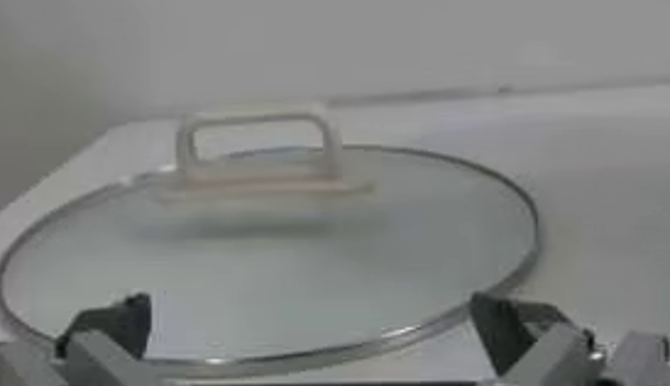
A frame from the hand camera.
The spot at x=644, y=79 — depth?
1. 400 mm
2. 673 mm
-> 2
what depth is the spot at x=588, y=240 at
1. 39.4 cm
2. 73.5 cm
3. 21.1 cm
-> 1
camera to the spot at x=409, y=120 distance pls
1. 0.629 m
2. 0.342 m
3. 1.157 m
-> 1
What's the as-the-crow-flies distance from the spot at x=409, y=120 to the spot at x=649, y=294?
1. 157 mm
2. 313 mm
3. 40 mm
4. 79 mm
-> 2
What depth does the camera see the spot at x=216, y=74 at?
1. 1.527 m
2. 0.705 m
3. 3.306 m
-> 2
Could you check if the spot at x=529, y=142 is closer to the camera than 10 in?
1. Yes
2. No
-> 2
